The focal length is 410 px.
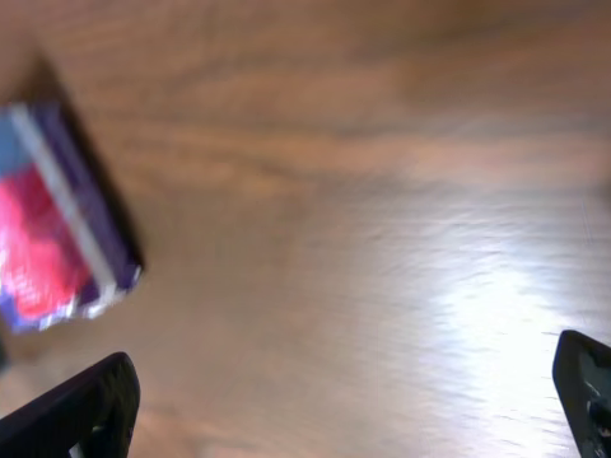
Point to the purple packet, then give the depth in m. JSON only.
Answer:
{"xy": [33, 216], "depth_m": 0.237}

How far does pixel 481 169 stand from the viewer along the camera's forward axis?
12.8 centimetres

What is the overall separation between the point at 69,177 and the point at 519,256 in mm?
247

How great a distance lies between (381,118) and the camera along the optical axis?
5.60 inches

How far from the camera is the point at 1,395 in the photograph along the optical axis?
694 mm

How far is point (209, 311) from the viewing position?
9.86 inches

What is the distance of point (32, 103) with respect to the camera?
284 millimetres

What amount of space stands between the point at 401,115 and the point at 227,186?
9.6 cm

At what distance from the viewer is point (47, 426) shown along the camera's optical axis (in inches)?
2.69

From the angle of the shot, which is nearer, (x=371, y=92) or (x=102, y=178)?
(x=371, y=92)

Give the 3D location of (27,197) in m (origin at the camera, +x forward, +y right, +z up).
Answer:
(0.234, -0.151, 0.017)

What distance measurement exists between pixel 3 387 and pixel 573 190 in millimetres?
818

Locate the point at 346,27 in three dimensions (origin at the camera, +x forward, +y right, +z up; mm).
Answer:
(138, 14, 68)

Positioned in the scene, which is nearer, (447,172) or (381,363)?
(447,172)

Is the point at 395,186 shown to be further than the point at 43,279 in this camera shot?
No

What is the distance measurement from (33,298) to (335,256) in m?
0.186

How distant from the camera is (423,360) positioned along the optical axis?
16.9 cm

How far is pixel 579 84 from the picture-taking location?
10.5cm
